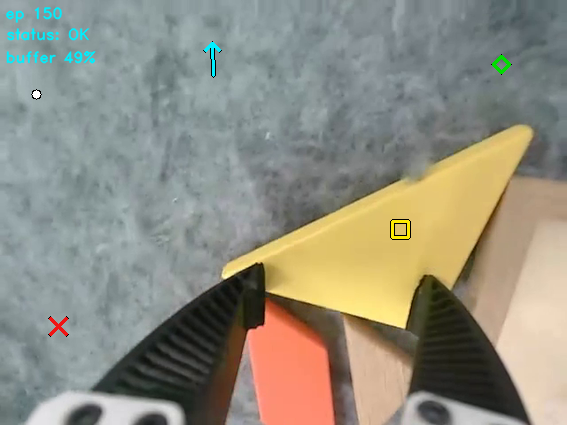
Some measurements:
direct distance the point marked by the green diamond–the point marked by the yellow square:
5 centimeters
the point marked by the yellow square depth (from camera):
12 centimeters
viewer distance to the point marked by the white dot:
12 centimeters
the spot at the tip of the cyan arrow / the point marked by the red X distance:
12 centimeters
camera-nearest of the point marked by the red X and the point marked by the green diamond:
the point marked by the green diamond
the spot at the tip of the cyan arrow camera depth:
11 centimeters
